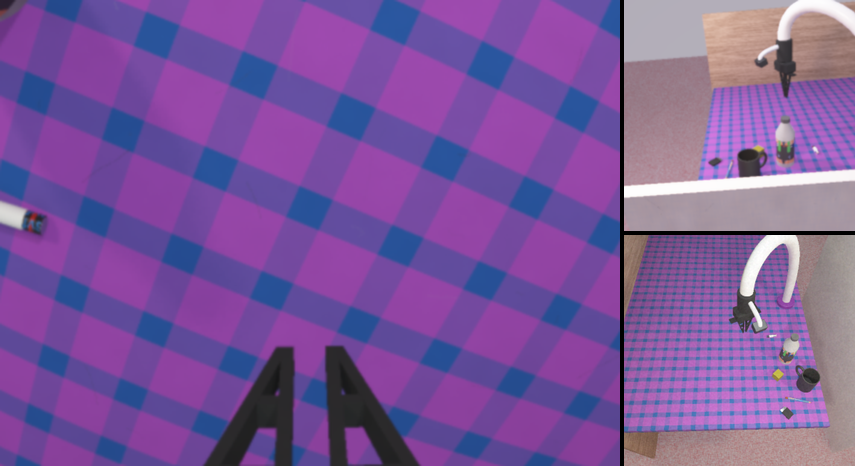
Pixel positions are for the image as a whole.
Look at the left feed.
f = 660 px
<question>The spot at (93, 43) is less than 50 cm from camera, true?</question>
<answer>yep</answer>
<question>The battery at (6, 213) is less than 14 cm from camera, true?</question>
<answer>nope</answer>
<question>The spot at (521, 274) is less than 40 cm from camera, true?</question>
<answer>yep</answer>
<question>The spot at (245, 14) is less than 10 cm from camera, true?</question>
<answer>nope</answer>
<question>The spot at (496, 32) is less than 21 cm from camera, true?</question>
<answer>nope</answer>
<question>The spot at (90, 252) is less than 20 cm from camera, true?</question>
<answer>nope</answer>
